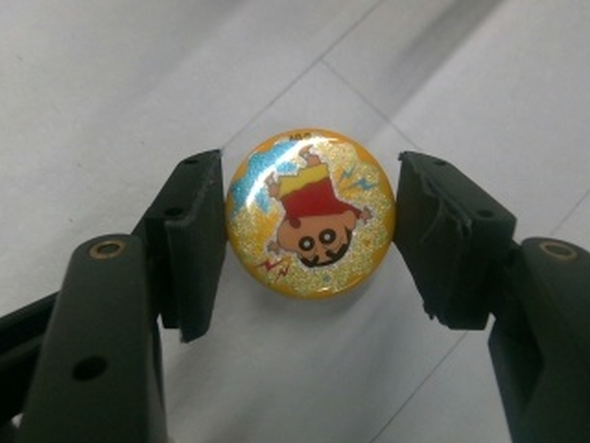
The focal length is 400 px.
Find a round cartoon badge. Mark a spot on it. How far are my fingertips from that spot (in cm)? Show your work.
Where the fingertips would meet: pixel (301, 204), depth ≈ 10.8 cm
Round cartoon badge: pixel (308, 196), depth ≈ 9.4 cm
Ahead = object depth - fingertip depth = 9.4 - 10.8 = -1.4 cm
Right of the fingertips ≈ 0.1 cm
Down from the fingertips ≈ -0.1 cm
Straight-line distance = √(ahead² + right² + down²) = √((-1.4)² + 0.1² + (-0.1)²) = 1.4 cm
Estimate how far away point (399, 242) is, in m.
0.10
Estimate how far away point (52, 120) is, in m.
0.13
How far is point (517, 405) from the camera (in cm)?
7.0
